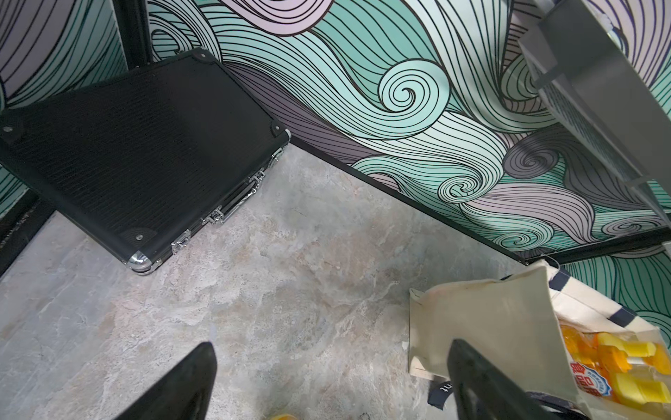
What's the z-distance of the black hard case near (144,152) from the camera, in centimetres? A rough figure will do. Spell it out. Twenty-nine centimetres.
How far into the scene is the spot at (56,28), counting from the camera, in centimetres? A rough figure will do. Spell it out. Twenty-seven centimetres.
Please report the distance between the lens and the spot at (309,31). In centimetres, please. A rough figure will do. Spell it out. Thirty-seven centimetres.
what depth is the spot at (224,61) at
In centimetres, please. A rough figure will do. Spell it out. Forty-two centimetres.
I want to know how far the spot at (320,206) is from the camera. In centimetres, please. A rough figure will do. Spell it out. Forty-eight centimetres.
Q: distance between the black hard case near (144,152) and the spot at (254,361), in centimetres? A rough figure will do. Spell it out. Thirty centimetres.
